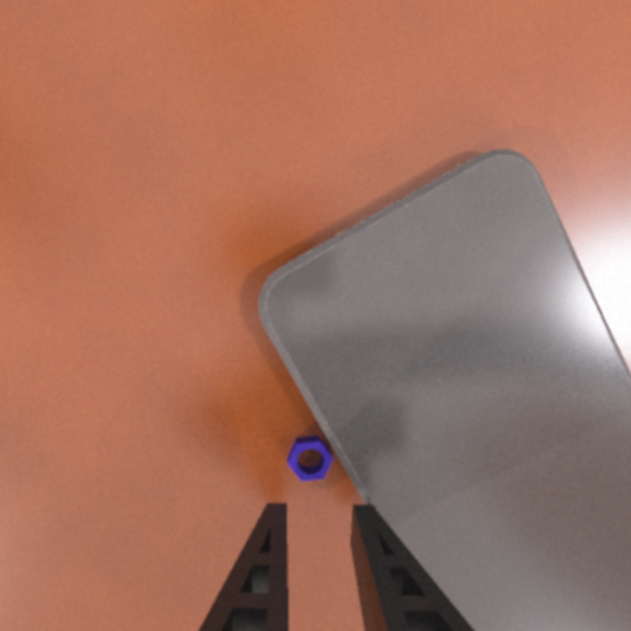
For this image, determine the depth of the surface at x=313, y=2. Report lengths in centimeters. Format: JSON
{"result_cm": 12.3}
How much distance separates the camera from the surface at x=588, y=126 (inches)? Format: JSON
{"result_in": 5.1}
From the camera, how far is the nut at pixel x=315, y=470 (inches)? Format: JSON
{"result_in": 5.2}
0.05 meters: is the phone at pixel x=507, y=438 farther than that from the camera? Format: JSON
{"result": true}
